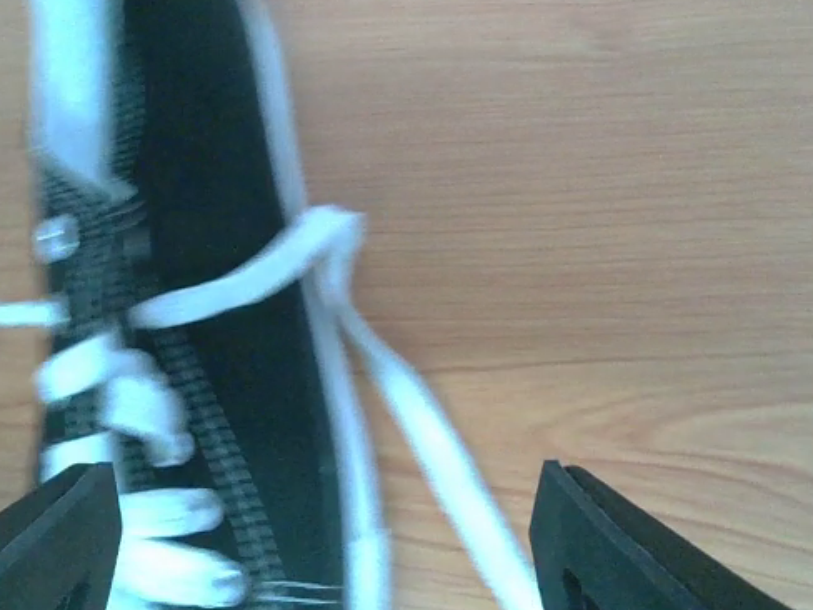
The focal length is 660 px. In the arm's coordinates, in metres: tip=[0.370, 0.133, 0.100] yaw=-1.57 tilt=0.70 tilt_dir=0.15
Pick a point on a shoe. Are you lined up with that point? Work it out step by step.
Shoe: pixel (197, 310)
Going straight down, the gripper lands at: (368, 464)
Gap right in the image: about -0.043 m
Gap up in the image: about 0.039 m
Image right, in the arm's axes = (cos(yaw), sin(yaw)) = (cos(-1.57), sin(-1.57)) = (0.001, -1.000)
Image up, in the arm's axes = (-sin(yaw), cos(yaw)) = (1.000, 0.001)
Move = gap right * image right + gap up * image up = -0.043 * (0.001, -1.000) + 0.039 * (1.000, 0.001) = (0.039, 0.043) m
Target = tip + move = (0.370, 0.133) + (0.039, 0.043) = (0.409, 0.176) m
Length of the move = sqrt(0.039^2 + 0.043^2) = 0.058 m
Lined up (within 0.02 m)? 0.058 >= 0.02, so no
